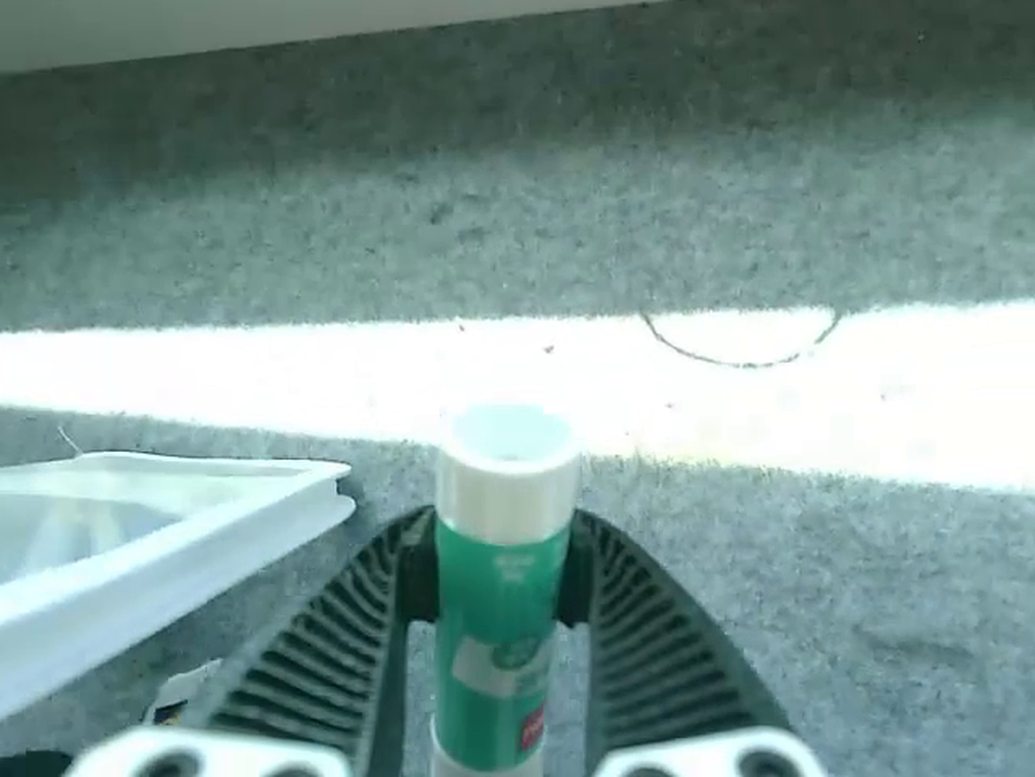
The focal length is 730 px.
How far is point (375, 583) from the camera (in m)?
0.105
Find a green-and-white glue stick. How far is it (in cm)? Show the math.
Position in the image: (494, 533)
Endpoints: (441, 588), (555, 597)
Apparent size = sqrt((555 - 441)^2 + (597 - 588)^2) = 114 px
Real size: about 1.8 cm
Distance from the camera = focal length * real size / apparent size = 730 * 1.8 / 114 = 11.5 cm
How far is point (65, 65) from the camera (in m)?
0.467
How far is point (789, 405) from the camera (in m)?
0.279
